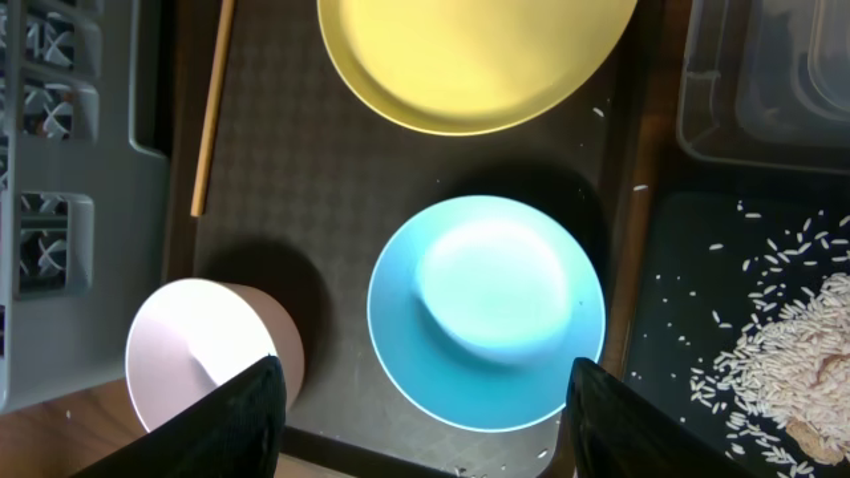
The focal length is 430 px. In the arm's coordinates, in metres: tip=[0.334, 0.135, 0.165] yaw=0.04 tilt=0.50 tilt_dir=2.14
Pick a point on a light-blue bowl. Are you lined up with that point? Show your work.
Light-blue bowl: at (485, 306)
Spot straight below the gripper: (498, 295)
Offset right in the picture ≈ -0.008 m
Offset up in the picture ≈ -0.007 m
Picture right, in the arm's axes = (cos(yaw), sin(yaw)) = (cos(0.04), sin(0.04)) = (0.999, 0.040)
Picture up, in the arm's axes = (-sin(yaw), cos(yaw)) = (-0.040, 0.999)
Move = offset right × picture right + offset up × picture up = -0.008 × (0.999, 0.040) + (-0.007) × (-0.040, 0.999) = (-0.008, -0.007) m
Goal = tip + move = (0.334, 0.135) + (-0.008, -0.007) = (0.326, 0.128) m
Length of the move = √((-0.008)² + (-0.007)²) = 0.011 m
Lined up (within 0.02 m)? 0.011 < 0.02, so yes
